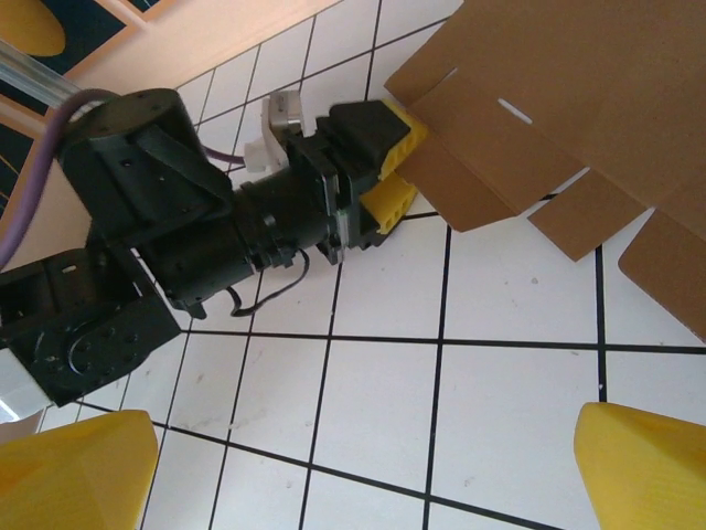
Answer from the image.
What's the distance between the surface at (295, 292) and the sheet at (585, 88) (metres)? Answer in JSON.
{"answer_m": 0.281}
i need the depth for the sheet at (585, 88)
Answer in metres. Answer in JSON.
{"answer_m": 0.303}
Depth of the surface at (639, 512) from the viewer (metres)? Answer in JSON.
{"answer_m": 0.073}
